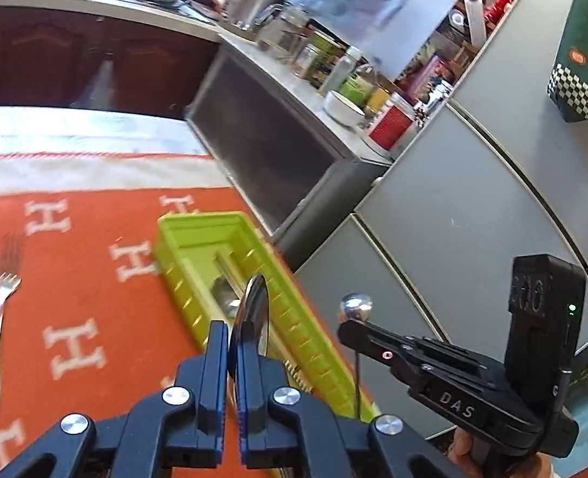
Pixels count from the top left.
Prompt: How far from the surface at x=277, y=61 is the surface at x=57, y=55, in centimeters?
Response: 67.9 cm

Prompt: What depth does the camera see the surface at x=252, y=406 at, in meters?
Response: 0.073 m

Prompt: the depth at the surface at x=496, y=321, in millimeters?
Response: 558 mm

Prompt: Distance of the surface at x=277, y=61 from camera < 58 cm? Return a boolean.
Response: false

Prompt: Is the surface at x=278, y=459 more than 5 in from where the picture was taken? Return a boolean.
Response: false

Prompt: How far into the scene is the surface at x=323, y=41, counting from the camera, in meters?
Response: 0.957 m

